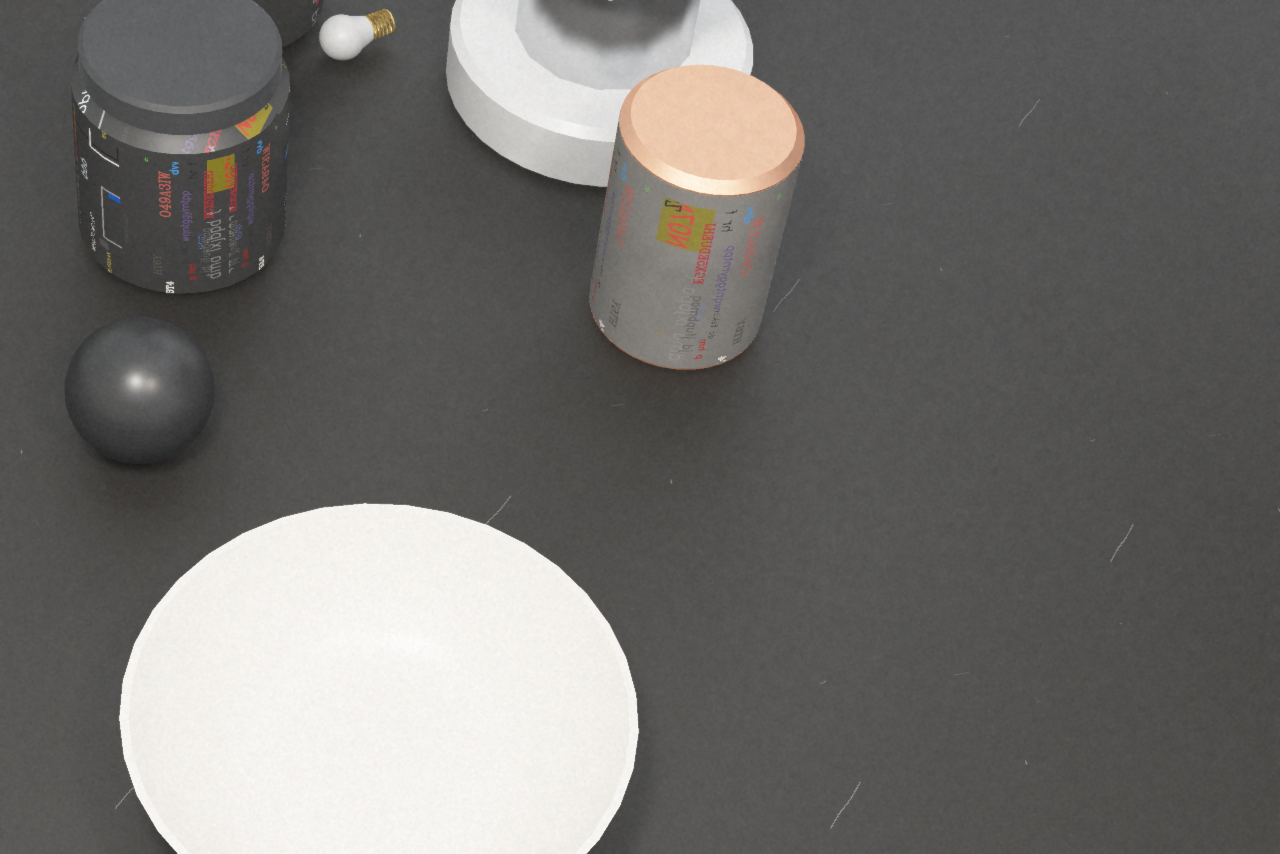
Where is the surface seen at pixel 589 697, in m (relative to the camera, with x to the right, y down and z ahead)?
(-0.018, 0.097, 0.889)

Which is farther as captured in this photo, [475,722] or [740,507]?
[740,507]

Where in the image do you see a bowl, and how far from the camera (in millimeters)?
(378,694), 908 millimeters

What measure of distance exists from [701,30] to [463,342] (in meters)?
0.200

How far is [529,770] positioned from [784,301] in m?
0.273

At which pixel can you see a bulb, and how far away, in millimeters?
(353, 33), 1118 millimeters

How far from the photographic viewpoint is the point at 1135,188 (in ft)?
3.761

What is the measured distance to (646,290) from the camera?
1.001 metres

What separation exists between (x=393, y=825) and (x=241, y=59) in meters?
0.307

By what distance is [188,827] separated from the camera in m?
0.836

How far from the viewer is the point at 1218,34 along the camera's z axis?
1.228 meters

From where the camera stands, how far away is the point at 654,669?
0.936 meters

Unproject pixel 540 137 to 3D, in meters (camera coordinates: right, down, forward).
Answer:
(-0.043, -0.126, 1.079)

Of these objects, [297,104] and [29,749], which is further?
[297,104]

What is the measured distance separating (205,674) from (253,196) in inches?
8.37

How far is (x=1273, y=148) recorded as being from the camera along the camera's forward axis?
117.7 centimetres

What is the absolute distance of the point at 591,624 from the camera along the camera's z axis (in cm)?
89.3

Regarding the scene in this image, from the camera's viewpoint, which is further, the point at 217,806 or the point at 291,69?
the point at 291,69

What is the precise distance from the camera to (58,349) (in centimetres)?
99.9
